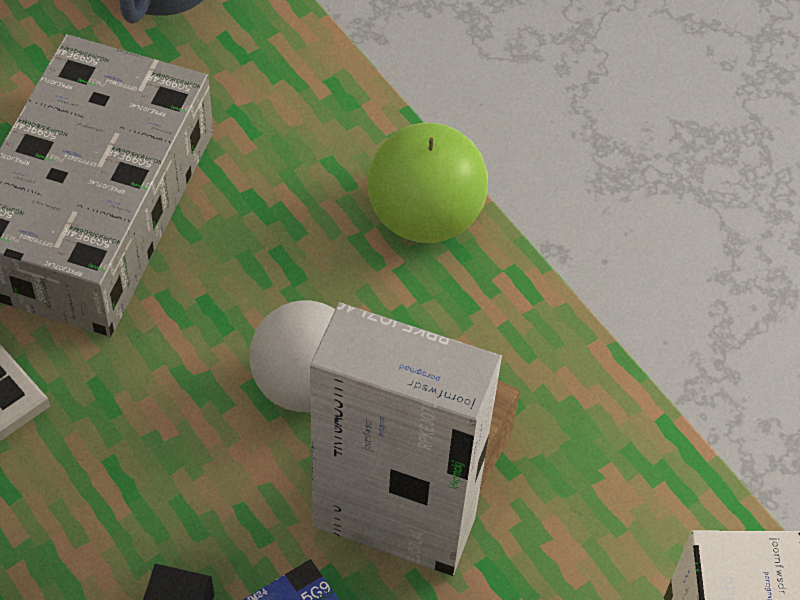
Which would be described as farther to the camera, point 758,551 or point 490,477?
point 490,477

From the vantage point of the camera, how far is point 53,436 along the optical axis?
1044mm

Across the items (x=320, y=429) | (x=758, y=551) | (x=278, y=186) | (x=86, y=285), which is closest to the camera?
(x=758, y=551)

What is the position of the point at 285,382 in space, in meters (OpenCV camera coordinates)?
(-0.066, 0.048, 1.012)

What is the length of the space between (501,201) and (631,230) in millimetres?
159

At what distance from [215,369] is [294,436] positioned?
0.222ft

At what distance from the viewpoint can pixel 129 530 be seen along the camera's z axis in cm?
101.3

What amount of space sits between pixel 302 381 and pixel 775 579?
0.30 metres

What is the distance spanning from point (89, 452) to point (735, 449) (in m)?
1.06

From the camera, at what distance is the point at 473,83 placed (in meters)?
2.20

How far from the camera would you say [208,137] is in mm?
1160

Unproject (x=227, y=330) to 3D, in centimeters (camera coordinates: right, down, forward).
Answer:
(-10.7, 1.9, 108.7)

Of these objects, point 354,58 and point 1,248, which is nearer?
point 1,248

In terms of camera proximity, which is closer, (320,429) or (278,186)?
(320,429)

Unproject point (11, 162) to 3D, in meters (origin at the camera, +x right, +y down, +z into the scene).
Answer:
(-0.239, -0.085, 1.074)

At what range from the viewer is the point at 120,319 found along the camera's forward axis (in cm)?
108.9

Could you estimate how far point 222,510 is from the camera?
1.02 m

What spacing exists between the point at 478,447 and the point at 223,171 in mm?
338

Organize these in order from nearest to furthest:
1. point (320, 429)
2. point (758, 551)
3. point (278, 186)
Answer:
point (758, 551), point (320, 429), point (278, 186)

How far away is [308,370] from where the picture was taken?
1.01 metres

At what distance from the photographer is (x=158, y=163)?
1.08 m

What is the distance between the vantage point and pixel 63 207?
105.8 centimetres

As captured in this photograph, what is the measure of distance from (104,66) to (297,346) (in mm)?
245
